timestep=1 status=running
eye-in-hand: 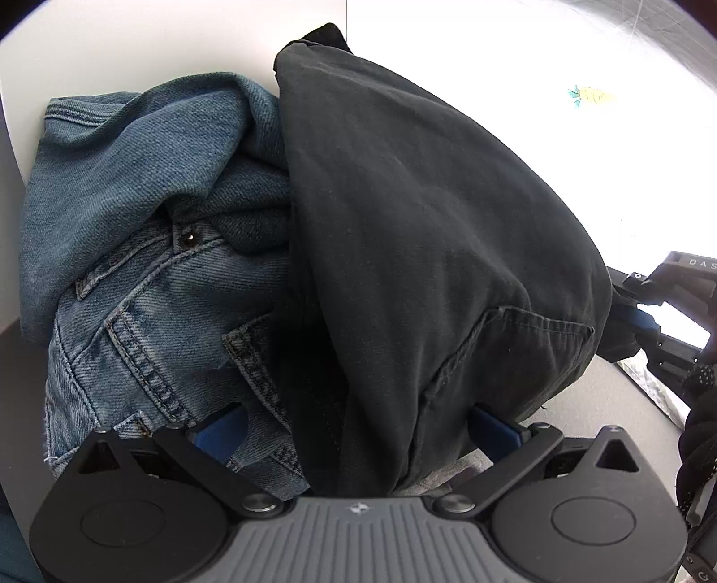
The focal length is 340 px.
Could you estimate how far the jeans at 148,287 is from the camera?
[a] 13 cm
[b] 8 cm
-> [a] 13 cm
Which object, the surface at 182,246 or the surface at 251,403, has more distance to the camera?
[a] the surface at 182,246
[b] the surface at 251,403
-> [b] the surface at 251,403
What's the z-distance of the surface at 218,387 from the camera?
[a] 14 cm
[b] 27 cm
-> [a] 14 cm
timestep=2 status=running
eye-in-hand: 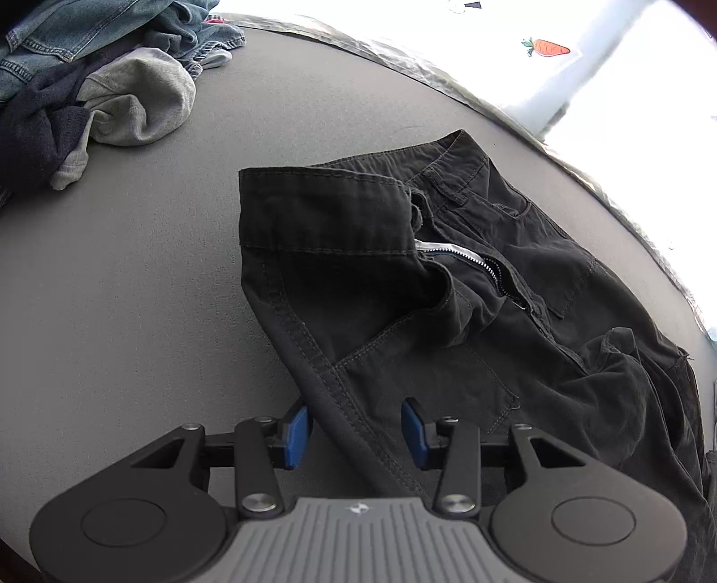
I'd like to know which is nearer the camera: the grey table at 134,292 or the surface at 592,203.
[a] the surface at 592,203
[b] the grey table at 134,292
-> [b] the grey table at 134,292
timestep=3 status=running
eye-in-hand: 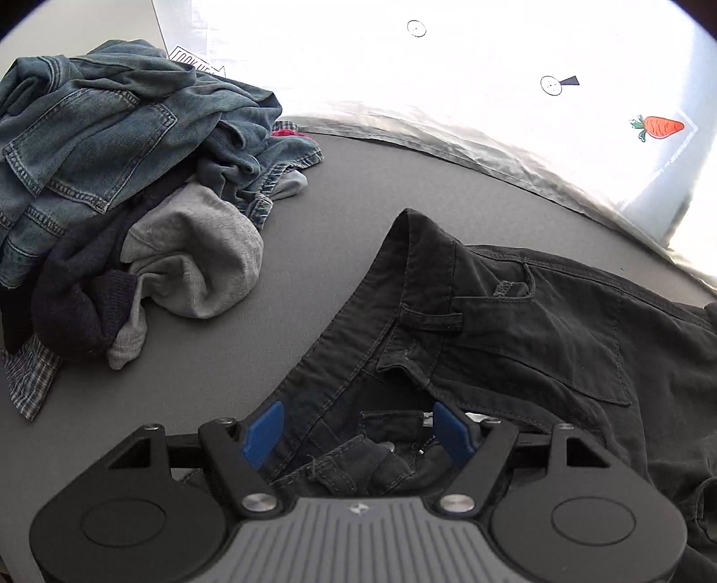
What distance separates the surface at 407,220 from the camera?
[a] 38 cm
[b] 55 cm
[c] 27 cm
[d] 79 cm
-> [c] 27 cm
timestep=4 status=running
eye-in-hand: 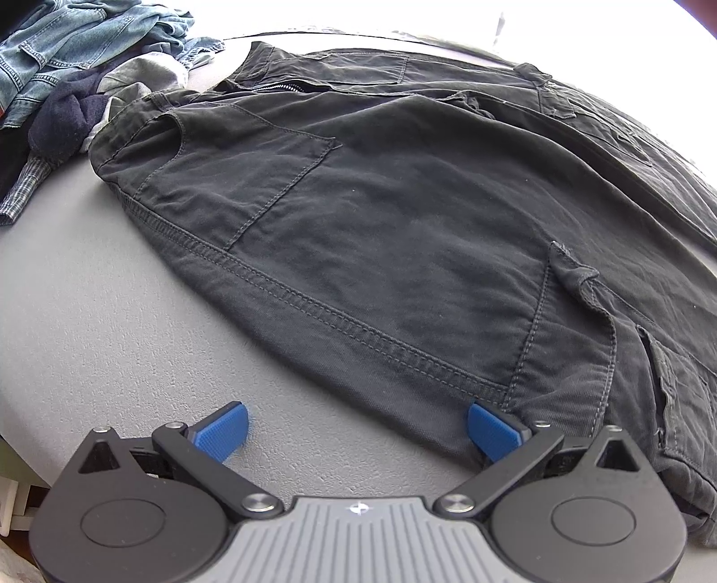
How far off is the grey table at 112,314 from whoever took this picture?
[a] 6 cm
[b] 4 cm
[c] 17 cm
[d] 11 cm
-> [c] 17 cm
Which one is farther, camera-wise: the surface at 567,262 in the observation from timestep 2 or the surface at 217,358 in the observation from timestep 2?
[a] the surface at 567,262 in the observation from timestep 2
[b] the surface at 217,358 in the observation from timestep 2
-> [a] the surface at 567,262 in the observation from timestep 2
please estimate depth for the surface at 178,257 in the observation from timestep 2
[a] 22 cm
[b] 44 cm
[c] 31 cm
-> [a] 22 cm
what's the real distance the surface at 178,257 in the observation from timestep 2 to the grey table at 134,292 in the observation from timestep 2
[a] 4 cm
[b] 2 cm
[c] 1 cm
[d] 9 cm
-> [a] 4 cm
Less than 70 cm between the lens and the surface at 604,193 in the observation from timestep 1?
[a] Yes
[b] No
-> [a] Yes
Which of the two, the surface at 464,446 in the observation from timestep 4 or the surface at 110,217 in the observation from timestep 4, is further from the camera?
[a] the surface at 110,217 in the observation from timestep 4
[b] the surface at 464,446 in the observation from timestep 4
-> [a] the surface at 110,217 in the observation from timestep 4
